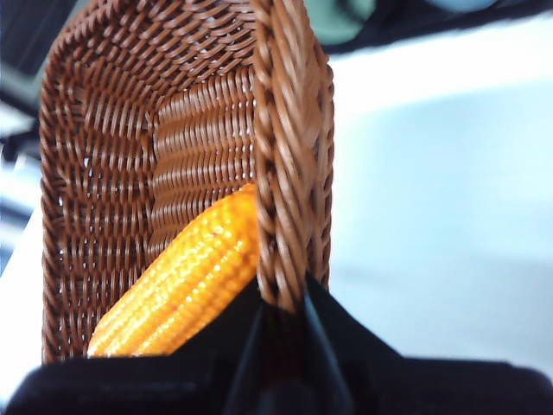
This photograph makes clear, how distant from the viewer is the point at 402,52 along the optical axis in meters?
0.444

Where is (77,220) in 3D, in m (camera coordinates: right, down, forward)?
(-0.125, 0.008, 0.237)

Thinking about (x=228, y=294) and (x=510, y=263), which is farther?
(x=510, y=263)

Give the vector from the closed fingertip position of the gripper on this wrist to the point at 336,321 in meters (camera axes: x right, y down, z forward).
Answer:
(0.012, -0.001, -0.028)

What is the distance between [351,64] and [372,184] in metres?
0.182

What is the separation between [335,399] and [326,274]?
0.229ft

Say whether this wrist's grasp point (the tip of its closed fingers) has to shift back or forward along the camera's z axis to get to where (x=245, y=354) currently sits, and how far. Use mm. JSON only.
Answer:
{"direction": "back", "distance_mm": 37}

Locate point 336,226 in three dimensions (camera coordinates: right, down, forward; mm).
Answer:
(54, 21, 397)

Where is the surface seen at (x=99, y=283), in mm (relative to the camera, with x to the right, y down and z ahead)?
(-112, 47, 239)

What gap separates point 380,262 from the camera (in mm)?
353

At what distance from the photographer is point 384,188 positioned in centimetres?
38.2

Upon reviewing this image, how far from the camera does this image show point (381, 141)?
40.9 cm

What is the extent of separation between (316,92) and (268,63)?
0.073 ft

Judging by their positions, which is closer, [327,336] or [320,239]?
[327,336]

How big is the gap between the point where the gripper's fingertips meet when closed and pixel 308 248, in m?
0.018

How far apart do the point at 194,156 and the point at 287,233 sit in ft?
0.482

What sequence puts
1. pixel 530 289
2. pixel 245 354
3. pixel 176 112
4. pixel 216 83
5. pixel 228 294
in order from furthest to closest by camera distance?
pixel 530 289 > pixel 176 112 > pixel 216 83 > pixel 228 294 > pixel 245 354

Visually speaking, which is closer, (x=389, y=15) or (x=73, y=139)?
(x=73, y=139)

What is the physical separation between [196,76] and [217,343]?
19.5 centimetres

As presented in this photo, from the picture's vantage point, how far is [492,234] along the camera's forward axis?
12.07 inches

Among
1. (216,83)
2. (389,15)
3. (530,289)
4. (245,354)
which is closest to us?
(245,354)

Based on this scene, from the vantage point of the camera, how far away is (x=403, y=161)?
38.2cm

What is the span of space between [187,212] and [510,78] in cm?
30.9

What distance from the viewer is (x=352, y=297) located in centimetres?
35.5

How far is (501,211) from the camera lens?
0.309m

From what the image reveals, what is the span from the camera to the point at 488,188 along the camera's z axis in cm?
32.3

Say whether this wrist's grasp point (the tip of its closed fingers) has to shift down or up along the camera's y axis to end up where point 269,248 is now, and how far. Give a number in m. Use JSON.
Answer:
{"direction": "up", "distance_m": 0.018}
